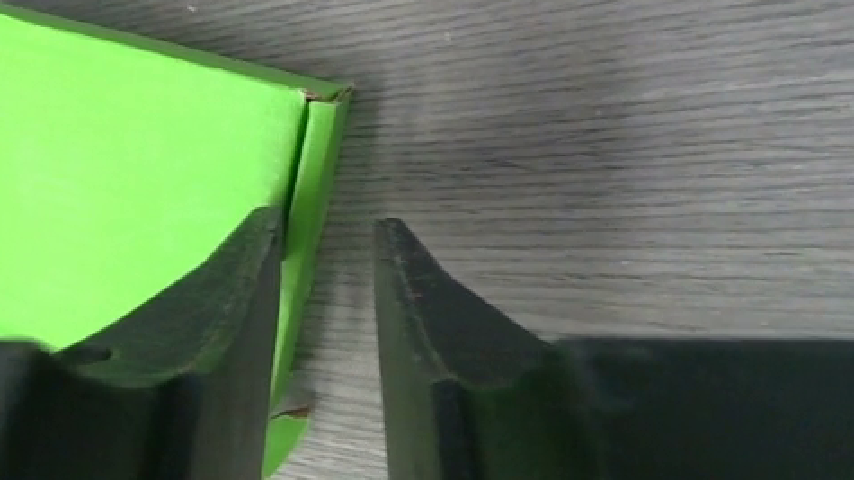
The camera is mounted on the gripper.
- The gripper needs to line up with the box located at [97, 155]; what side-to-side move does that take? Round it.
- left 5 centimetres
